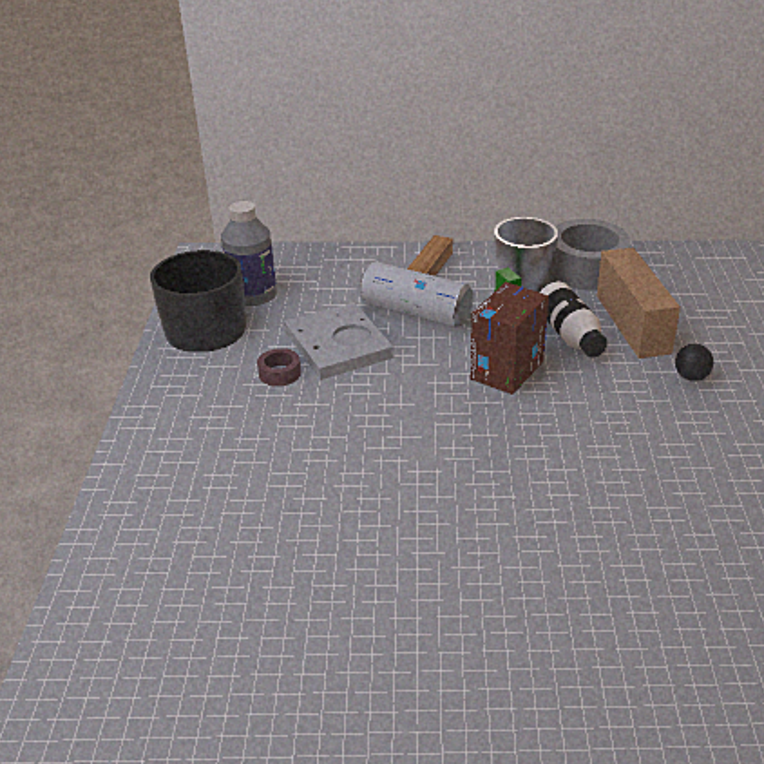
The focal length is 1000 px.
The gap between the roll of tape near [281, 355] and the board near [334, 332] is 12 millimetres.
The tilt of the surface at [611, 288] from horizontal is 90 deg.
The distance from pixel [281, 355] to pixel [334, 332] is 73 millimetres.
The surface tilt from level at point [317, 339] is 0 deg.
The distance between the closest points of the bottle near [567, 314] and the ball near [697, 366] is 79 millimetres.
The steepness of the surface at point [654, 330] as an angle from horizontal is 90 deg.
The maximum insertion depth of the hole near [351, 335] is 6 millimetres.
